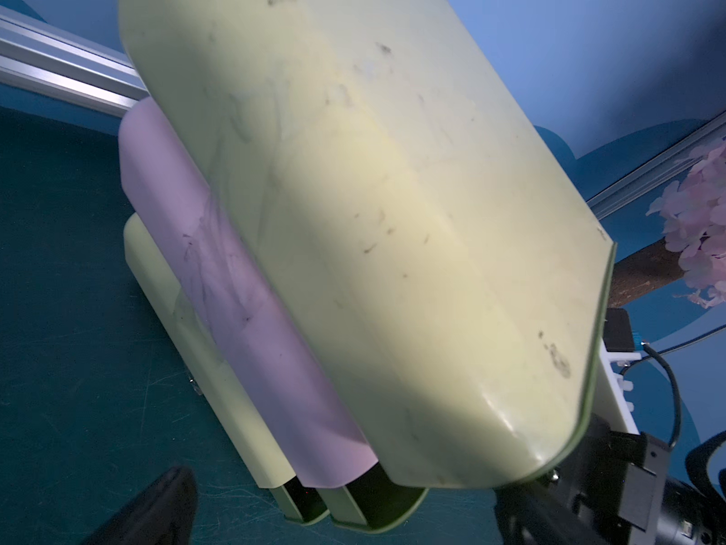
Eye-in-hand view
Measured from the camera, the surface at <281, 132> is 3.1in away.
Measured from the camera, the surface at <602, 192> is 25.8in away.
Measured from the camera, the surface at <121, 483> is 7.1in away.
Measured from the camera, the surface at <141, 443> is 7.6in away.
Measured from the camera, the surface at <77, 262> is 8.7in away.
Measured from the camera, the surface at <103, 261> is 9.1in away.
